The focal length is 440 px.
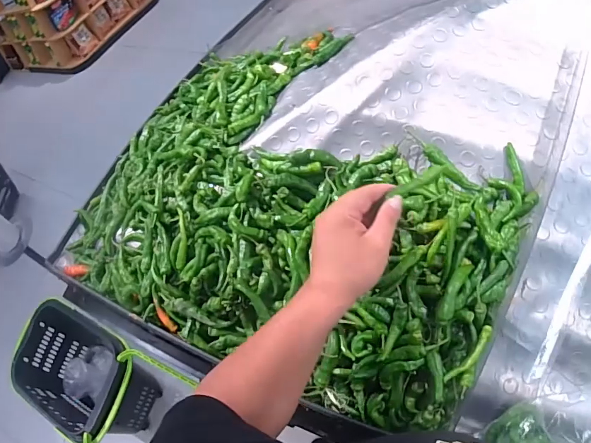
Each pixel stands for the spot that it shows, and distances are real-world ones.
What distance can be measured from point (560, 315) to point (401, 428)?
0.27m

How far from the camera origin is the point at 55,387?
1.40 metres

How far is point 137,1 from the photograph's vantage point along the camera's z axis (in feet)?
9.47

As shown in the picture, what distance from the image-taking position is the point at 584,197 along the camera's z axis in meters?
0.49

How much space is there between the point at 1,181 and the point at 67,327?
113.7 centimetres

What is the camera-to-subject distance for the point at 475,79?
1.823 ft

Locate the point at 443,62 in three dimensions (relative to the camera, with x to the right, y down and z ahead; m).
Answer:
(0.202, -0.234, 0.573)

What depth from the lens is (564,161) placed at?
0.51 m

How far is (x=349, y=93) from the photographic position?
24.22 inches

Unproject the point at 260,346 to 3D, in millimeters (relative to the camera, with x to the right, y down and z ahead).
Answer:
(-37, 123, 422)

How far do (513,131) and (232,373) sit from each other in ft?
1.54

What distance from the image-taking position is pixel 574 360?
487mm

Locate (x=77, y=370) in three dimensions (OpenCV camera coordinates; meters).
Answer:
(-0.819, 0.505, 1.388)

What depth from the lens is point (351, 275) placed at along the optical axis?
433mm

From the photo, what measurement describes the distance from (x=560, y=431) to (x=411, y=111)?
467 mm

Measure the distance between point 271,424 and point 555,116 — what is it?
1.752 ft

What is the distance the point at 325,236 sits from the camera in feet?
1.49
